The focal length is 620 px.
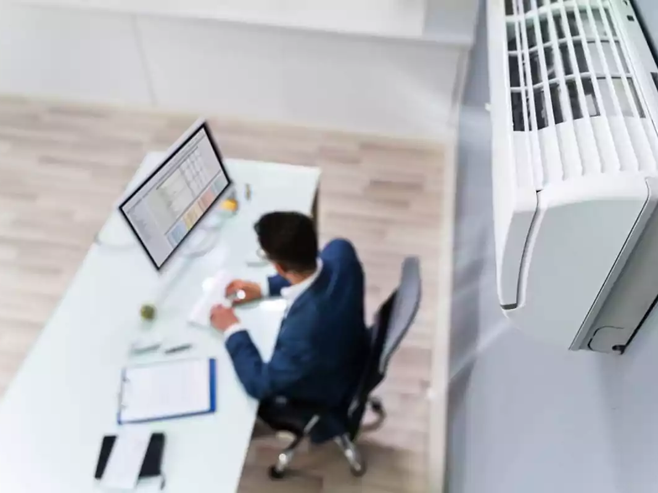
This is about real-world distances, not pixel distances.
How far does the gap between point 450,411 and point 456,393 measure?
0.12 meters

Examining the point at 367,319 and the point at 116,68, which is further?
the point at 116,68

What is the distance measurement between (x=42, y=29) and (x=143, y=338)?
2452mm

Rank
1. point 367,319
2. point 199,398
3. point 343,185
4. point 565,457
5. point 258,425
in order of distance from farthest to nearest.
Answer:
1. point 343,185
2. point 367,319
3. point 258,425
4. point 199,398
5. point 565,457

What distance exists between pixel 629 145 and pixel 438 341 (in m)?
1.87

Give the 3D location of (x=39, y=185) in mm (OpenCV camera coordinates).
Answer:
(-1504, -319, 3250)

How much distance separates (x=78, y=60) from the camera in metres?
3.54

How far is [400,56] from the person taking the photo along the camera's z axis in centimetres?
323

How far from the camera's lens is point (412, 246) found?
2.97 m

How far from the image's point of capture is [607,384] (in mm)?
897

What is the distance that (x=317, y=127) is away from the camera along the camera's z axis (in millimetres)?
3602

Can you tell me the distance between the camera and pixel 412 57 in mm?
3220

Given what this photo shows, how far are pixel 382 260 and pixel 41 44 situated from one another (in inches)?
90.1

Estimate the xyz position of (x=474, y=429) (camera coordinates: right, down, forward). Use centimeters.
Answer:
(41, 52, 174)

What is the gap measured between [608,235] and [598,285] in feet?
0.29

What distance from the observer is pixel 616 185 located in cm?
69

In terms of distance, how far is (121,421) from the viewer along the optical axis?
61.9 inches

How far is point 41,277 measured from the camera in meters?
2.82

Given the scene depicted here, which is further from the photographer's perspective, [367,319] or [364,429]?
[367,319]

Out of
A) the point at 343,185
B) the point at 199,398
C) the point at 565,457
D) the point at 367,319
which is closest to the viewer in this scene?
the point at 565,457

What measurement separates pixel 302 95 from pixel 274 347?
6.91ft

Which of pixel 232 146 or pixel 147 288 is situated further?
pixel 232 146

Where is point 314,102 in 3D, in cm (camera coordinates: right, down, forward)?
(-8, -81, 350)
